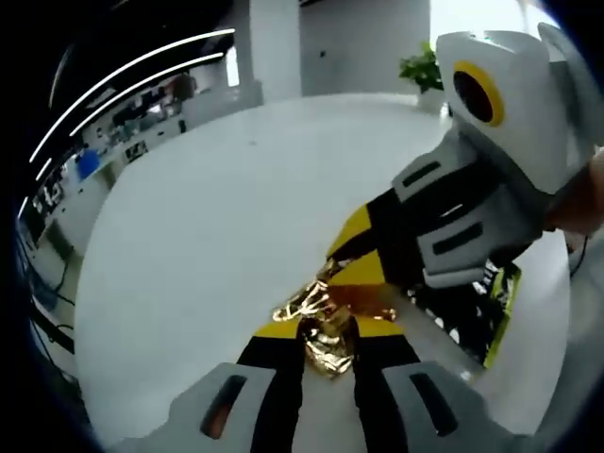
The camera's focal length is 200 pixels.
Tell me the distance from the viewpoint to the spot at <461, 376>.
Around 8.2 cm
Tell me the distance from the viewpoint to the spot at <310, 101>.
Around 76.4 cm
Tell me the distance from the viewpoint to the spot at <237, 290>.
Around 14.2 cm
